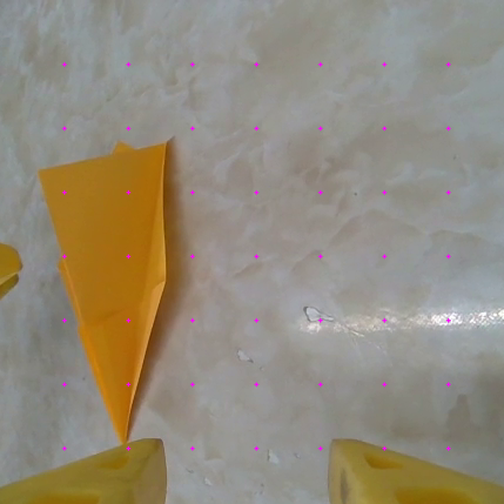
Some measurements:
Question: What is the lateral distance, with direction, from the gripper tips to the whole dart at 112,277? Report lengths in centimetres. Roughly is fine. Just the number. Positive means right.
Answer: -8

